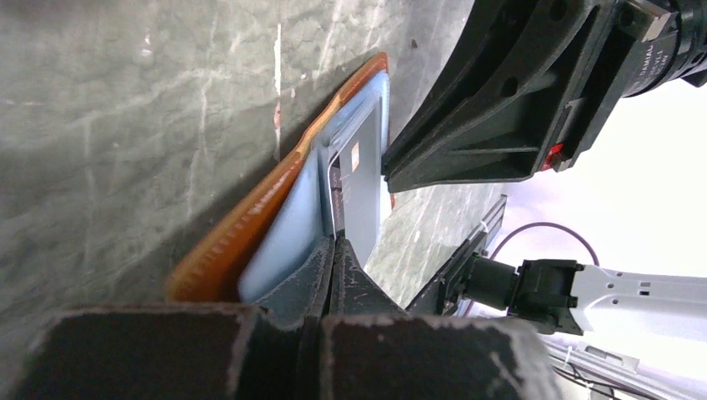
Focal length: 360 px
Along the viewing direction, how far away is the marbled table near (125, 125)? About 9.4cm
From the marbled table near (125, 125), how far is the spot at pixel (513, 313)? About 46.6cm
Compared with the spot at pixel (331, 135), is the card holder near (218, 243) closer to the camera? Yes
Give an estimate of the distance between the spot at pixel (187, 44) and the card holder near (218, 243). About 5.8cm
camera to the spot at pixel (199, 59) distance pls About 10.7cm
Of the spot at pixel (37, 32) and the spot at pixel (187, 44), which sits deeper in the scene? The spot at pixel (187, 44)
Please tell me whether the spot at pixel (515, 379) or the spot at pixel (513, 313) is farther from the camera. The spot at pixel (513, 313)
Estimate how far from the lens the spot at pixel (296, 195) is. About 12.2cm
